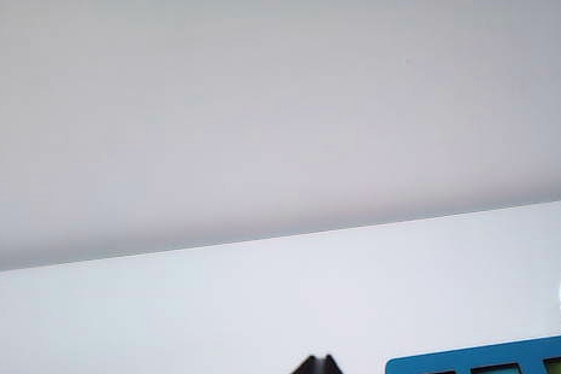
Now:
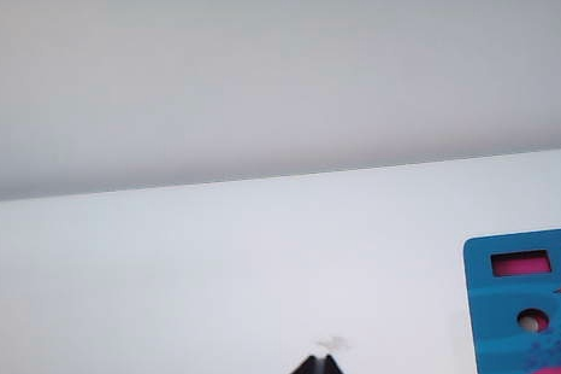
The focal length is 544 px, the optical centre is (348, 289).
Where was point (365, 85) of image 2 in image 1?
[287, 161]
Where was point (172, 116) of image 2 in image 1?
[95, 194]
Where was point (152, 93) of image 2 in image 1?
[72, 173]
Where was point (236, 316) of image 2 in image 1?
out of view
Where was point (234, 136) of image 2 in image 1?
[160, 210]
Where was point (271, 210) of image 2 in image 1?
[203, 287]
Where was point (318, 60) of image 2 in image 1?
[240, 140]
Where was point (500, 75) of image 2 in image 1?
[412, 150]
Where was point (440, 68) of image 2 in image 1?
[356, 145]
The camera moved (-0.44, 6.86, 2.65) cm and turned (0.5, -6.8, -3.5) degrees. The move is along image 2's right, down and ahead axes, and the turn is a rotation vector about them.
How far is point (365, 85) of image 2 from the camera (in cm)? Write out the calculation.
Same point in image 1: (287, 161)
Lens distortion: small
With the camera's turn undone = (287, 161) rotated by (-0.5, 6.8, 3.5) degrees = (360, 165)
Parallax in y = 165 - 85 = 80 px
Pixels from centre = 165 - 289 = -124 px
Depth = (focal length * move down - pixels from centre * move ahead) / parallax = (544 * 6.86 - (-124) * 2.65) / 80 = (3731.84 - (-328.6)) / 80 = 4060.44 / 80 = 50.8 cm
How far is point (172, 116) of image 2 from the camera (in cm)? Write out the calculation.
Same point in image 1: (95, 194)
Lens distortion: small
With the camera's turn undone = (95, 194) rotated by (-0.5, 6.8, 3.5) degrees = (176, 190)
Parallax in y = 190 - 116 = 74 px
Pixels from centre = 190 - 289 = -99 px
Depth = (focal length * move down - pixels from centre * move ahead) / parallax = (544 * 6.86 - (-99) * 2.65) / 74 = (3731.84 - (-262.35)) / 74 = 3994.19 / 74 = 54.0 cm
